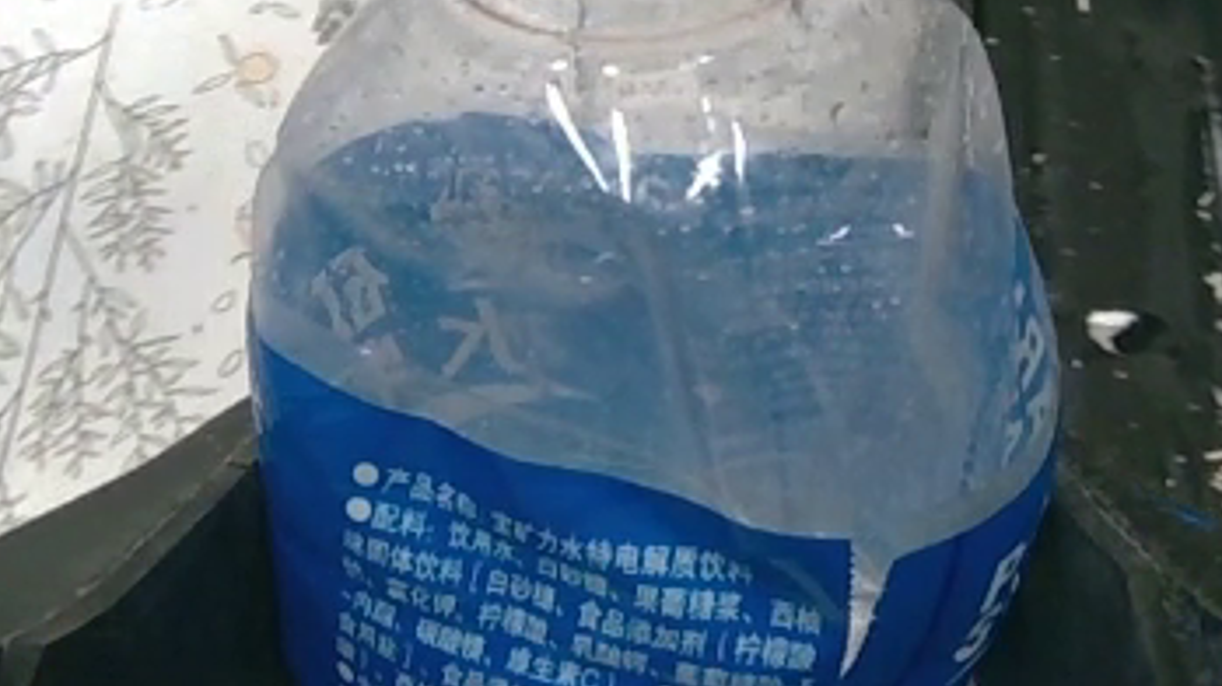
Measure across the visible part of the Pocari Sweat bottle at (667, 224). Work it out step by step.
Real size ≈ 5.7 cm
Opposite edges: (260, 224), (1020, 224)
Size in the image = 1020 − 260 = 760 px
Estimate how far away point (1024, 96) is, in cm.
37.3
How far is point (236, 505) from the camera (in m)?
0.109
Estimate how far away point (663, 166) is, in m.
0.088
